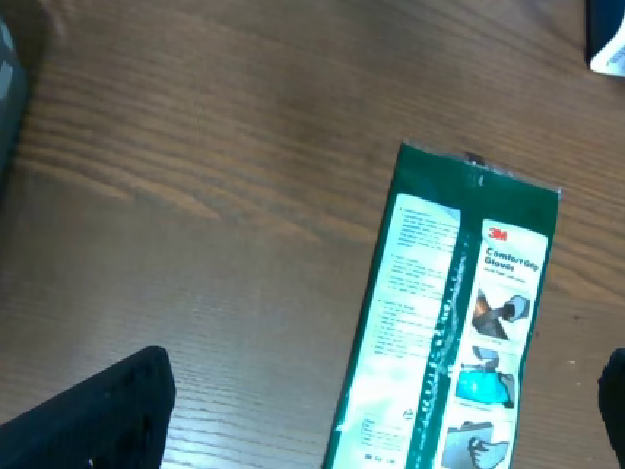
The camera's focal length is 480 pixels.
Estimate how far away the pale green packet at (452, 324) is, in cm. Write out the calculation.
True size ≈ 13.0 cm
Edges: (364, 305), (528, 342)
Apparent size = sqrt((528 - 364)^2 + (342 - 305)^2) = 168 px
Depth = focal length * true size / apparent size = 480 * 13.0 / 168 = 37.1 cm
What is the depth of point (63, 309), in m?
0.309
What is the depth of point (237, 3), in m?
0.364
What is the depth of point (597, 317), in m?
0.396
